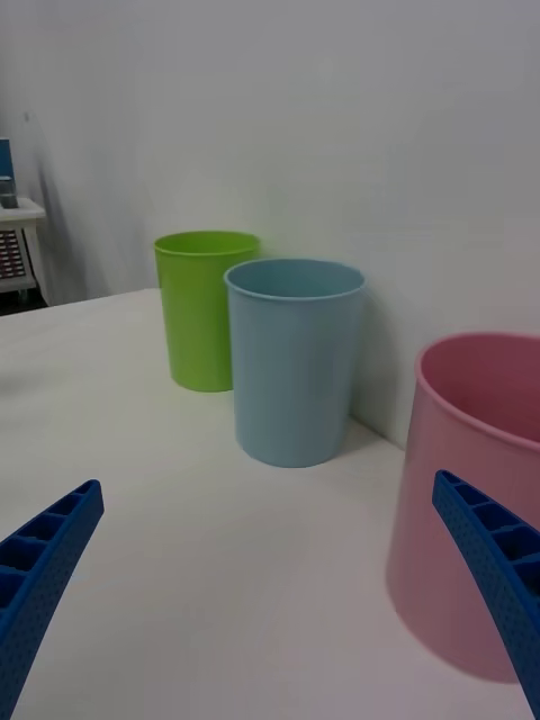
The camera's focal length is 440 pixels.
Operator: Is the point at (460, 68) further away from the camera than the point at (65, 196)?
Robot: No.
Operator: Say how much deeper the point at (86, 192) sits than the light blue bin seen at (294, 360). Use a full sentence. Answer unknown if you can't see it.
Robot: The front-to-back separation from the light blue bin seen at (294, 360) back to the point at (86, 192) is 106.2 cm.
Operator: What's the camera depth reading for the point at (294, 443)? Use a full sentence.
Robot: Along the camera's viewing axis, the point at (294, 443) is 53.3 cm out.
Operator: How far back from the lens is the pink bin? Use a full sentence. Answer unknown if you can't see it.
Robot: In camera coordinates, the pink bin has a depth of 31.1 cm.
